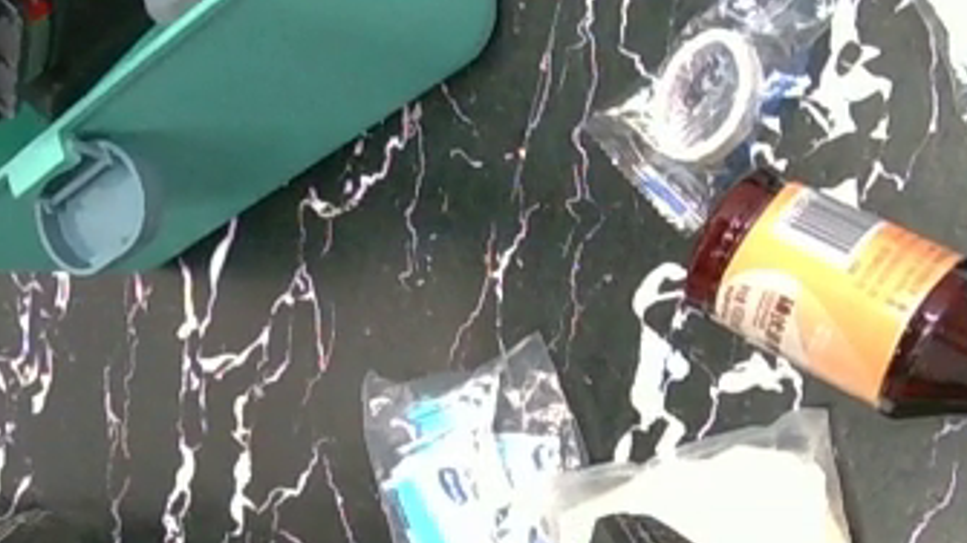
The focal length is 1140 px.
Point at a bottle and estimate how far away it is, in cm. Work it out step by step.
Pixel: (890, 316)
Edge pixels: (861, 398), (937, 245)
Size in pixels = sqrt((937 - 861)**2 + (398 - 245)**2) = 171 px
Real size ~ 4.1 cm
Depth = focal length * real size / size in pixels = 1140 * 4.1 / 171 = 27.3 cm
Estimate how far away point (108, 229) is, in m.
0.347
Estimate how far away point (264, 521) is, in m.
0.461
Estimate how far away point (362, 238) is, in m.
0.420
